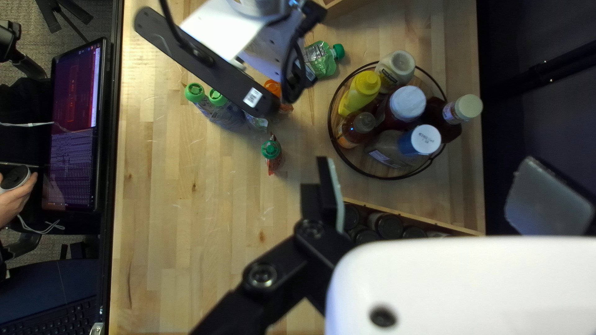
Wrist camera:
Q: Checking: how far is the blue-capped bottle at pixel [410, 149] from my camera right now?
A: 47.3 centimeters
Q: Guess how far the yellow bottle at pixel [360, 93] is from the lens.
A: 53.3 centimeters
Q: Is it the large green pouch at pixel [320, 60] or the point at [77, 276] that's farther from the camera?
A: the point at [77, 276]
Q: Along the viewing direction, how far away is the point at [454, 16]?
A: 70.9 centimeters
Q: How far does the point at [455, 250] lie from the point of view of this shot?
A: 8.8 centimeters
